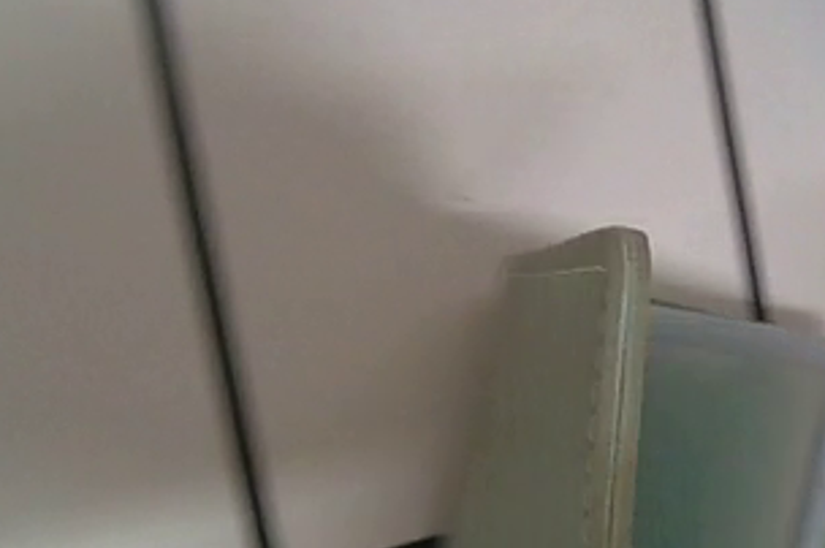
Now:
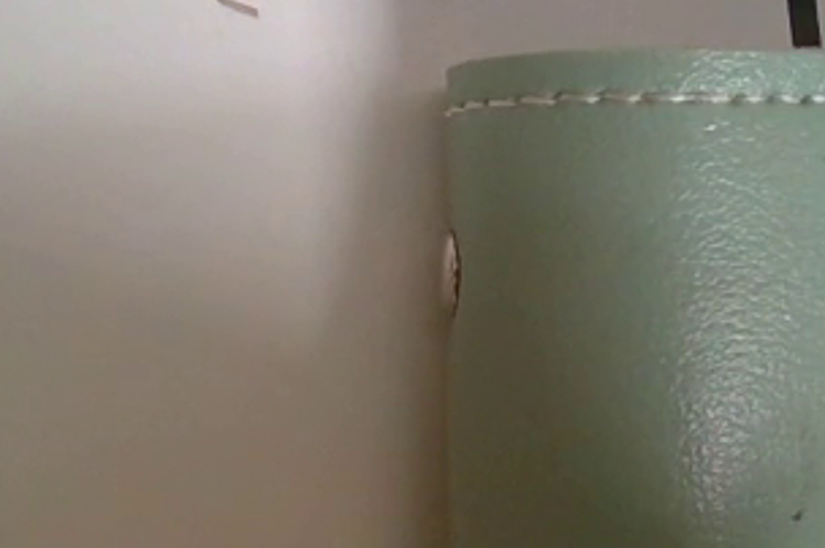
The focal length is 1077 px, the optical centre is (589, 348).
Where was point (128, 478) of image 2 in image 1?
[426, 405]
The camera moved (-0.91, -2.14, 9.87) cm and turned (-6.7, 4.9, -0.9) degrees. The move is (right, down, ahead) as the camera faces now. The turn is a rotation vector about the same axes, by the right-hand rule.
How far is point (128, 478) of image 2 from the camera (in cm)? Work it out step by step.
Match in image 1: (426, 405)
Lens distortion: small
Corrected for the turn = (426, 405) rotated by (6.7, -4.9, 0.9) degrees = (330, 275)
Disparity in y = 275 - 478 = -203 px
Pixels from centre = 275 - 348 = -73 px
Depth = (focal length * move down - pixels from centre * move ahead) / disparity = (1077 * (-2.14) - (-73) * 9.87) / (-203) = (-2304.78 - (-720.51)) / (-203) = -1584.27 / (-203) = 7.8 cm
